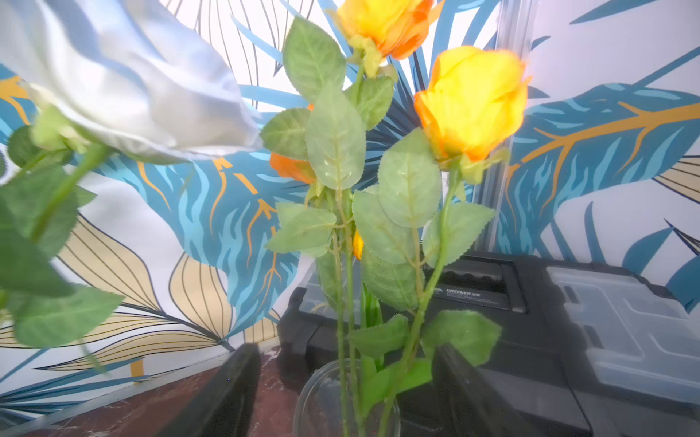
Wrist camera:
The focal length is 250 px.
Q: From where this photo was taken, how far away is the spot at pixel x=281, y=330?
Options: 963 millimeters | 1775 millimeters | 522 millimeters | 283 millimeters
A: 283 millimeters
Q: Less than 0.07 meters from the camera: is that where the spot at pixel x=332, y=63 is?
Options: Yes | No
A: No
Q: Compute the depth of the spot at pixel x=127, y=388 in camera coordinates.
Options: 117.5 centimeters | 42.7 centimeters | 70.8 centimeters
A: 42.7 centimeters
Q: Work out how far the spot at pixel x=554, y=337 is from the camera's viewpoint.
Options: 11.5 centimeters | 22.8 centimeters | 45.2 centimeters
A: 22.8 centimeters
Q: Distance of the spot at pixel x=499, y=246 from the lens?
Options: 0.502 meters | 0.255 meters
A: 0.502 meters
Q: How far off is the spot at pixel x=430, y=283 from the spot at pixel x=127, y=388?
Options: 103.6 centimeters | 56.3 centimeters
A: 56.3 centimeters
